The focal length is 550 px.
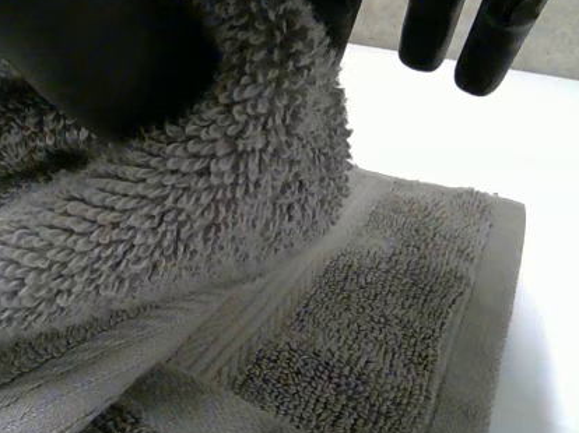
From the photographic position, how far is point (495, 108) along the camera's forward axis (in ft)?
1.735

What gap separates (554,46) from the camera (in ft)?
1.975

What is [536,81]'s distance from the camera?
1.939ft

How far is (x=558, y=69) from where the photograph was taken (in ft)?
1.996

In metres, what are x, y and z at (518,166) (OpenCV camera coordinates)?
(0.178, -0.039, 0.437)

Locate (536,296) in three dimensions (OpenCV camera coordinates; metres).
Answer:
(0.142, 0.046, 0.324)

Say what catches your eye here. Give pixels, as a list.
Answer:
- towel (171, 301)

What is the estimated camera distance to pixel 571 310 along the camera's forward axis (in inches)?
12.43

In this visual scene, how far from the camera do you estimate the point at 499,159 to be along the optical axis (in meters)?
0.447

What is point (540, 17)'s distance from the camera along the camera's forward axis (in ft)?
1.953

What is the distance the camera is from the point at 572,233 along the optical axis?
370mm
